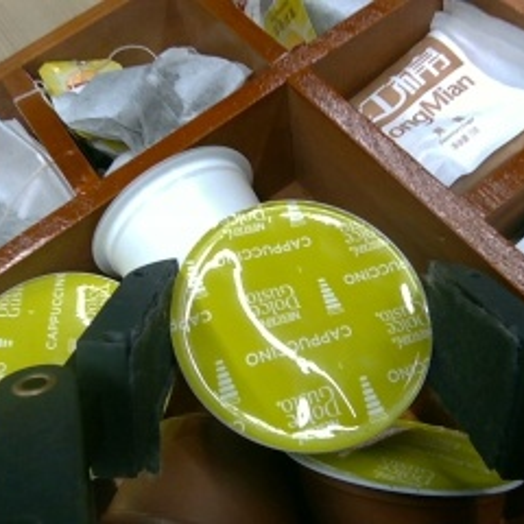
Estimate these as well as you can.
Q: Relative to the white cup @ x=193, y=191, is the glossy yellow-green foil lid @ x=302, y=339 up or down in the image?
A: down
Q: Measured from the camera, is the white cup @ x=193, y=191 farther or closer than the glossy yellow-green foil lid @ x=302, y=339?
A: farther
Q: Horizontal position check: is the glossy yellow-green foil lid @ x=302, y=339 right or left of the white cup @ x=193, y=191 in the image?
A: right
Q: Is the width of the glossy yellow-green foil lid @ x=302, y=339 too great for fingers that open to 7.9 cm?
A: No.
